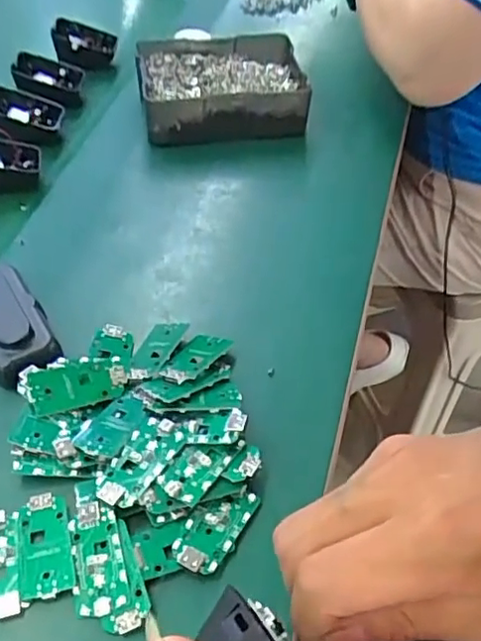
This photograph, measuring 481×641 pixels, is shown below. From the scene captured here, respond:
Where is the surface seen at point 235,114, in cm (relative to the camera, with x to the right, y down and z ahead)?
(-0.5, -19.3, 61.8)

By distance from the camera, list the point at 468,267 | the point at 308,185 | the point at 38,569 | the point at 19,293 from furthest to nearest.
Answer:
the point at 468,267 > the point at 308,185 > the point at 19,293 > the point at 38,569

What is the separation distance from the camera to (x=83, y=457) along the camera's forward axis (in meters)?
0.36

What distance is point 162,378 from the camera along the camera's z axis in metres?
0.40

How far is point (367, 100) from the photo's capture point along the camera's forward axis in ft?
2.36

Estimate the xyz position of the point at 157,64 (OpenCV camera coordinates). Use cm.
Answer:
(-8.6, -25.5, 66.4)

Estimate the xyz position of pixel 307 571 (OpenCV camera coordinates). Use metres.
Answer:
(0.021, 0.079, 0.178)

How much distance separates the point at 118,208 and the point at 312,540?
0.41 m

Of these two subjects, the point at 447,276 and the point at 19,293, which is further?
the point at 447,276

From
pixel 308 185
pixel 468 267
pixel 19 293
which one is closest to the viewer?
pixel 19 293

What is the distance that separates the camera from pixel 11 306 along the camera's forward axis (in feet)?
1.43

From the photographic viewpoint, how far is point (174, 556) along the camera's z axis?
332mm

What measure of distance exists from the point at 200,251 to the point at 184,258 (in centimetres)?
1.7

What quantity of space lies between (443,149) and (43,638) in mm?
675

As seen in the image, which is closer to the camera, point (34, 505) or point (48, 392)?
point (34, 505)

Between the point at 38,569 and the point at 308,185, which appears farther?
the point at 308,185

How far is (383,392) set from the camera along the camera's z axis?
3.676ft

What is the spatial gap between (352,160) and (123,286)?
0.883 feet

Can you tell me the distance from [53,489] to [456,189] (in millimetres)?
616

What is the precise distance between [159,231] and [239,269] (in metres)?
0.08

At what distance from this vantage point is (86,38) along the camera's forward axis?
739 millimetres

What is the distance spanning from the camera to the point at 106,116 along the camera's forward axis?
0.67 metres

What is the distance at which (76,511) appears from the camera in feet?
1.14
